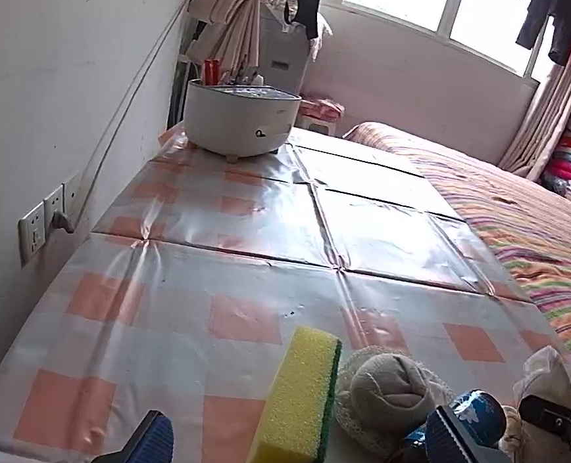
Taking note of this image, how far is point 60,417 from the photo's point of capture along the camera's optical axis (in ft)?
0.626

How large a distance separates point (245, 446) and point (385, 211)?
493mm

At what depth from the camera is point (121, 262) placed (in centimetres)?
34.6

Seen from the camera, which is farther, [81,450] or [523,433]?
[523,433]

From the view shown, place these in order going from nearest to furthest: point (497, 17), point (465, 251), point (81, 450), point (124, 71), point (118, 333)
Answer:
1. point (81, 450)
2. point (118, 333)
3. point (465, 251)
4. point (124, 71)
5. point (497, 17)

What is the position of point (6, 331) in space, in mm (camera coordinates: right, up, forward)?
(-471, -143, 546)

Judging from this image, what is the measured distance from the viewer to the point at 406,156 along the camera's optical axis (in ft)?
3.830

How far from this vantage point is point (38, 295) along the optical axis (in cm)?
67.0

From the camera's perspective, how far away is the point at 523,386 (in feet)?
0.743

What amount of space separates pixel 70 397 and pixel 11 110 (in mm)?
486

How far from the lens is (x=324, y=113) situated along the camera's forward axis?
237.2 cm

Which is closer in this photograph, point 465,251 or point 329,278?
point 329,278

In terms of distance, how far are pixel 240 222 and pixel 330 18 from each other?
2448 mm

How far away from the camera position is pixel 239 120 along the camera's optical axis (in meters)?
0.640

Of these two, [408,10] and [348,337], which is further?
[408,10]

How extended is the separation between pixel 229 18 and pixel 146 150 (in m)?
0.673

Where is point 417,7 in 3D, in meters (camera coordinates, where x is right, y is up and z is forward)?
(0.890, 1.633, 2.441)

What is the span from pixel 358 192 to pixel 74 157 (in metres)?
0.581

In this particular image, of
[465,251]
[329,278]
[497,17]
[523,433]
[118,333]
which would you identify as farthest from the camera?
[497,17]

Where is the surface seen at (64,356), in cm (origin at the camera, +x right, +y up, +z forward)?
(-15.0, -7.7, 23.3)

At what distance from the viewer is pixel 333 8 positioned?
7.863 ft

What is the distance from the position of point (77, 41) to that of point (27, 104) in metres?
0.194

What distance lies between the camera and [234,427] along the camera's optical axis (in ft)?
0.722
